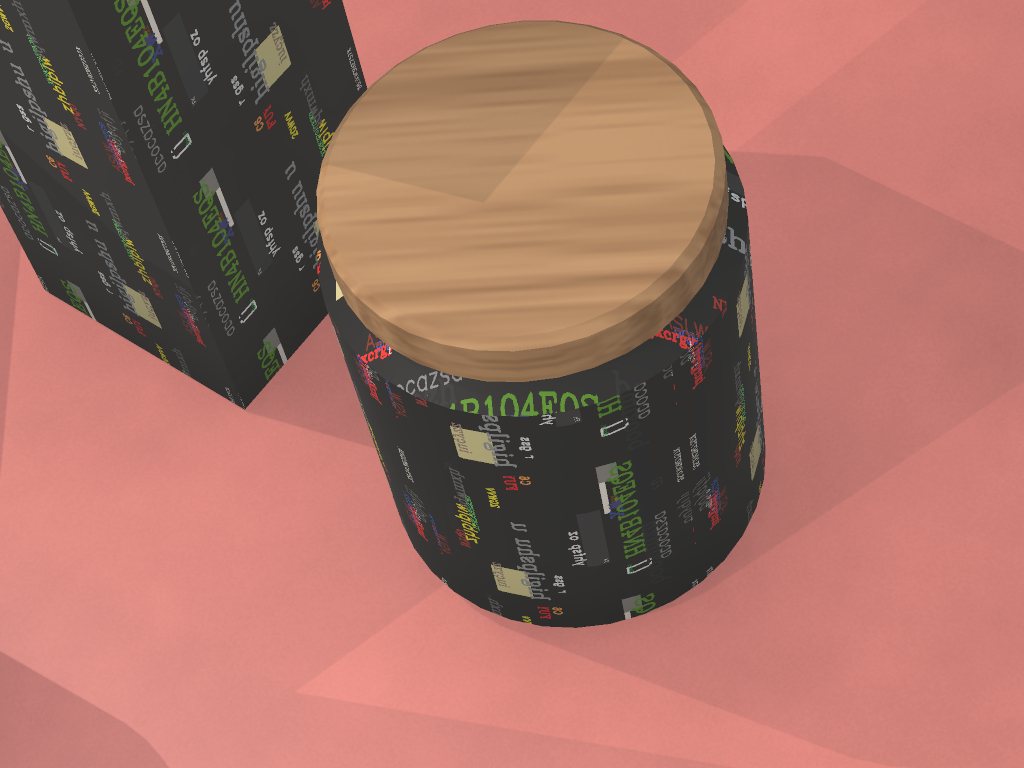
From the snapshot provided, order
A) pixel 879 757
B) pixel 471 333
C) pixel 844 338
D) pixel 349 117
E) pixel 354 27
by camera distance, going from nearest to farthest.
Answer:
pixel 471 333 → pixel 349 117 → pixel 879 757 → pixel 844 338 → pixel 354 27

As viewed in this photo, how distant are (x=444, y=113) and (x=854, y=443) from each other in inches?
5.69

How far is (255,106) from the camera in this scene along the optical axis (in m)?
0.53

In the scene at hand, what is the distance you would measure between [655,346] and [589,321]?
0.067 ft

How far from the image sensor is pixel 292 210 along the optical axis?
0.56m

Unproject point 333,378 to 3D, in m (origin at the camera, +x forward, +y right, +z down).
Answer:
(0.586, -0.045, -0.001)

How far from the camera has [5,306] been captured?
612mm

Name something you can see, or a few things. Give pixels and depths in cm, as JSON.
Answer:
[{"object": "jar", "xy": [548, 318], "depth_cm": 44.3}]

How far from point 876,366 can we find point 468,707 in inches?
5.13

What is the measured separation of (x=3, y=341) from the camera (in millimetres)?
606

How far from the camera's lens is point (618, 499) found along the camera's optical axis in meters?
0.49

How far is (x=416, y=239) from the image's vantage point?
1.499ft

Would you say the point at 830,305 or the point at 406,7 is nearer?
the point at 830,305

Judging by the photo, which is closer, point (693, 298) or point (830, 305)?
point (693, 298)

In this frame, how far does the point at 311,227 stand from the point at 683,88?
0.436 ft

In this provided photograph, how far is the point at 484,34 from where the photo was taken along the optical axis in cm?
48.3

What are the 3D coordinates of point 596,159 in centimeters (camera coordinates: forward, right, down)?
(46.2, 1.7, -4.4)

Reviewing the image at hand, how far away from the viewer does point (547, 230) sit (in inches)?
17.87
